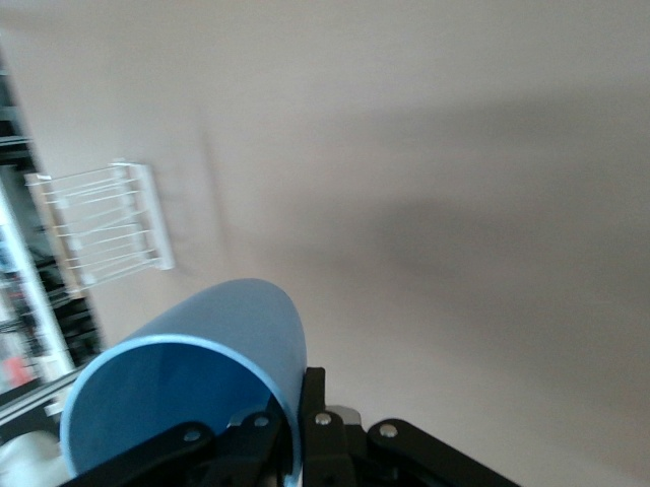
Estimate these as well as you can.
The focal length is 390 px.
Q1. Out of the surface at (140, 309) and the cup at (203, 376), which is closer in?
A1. The cup at (203, 376) is closest.

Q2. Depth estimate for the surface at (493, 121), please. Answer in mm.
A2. That's 341 millimeters.

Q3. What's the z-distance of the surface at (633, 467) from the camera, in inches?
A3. The depth is 14.1 inches.

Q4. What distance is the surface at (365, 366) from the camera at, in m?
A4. 0.565 meters from the camera.

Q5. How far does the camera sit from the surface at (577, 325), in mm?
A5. The surface at (577, 325) sits about 350 millimeters away.

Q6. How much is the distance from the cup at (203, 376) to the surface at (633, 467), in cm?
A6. Just about 40.3 centimeters.

